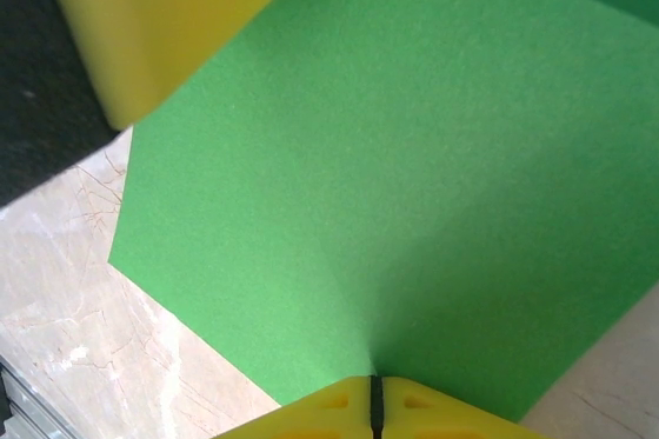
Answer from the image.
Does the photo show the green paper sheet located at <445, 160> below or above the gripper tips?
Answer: above
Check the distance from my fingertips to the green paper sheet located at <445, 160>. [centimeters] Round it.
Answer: 5
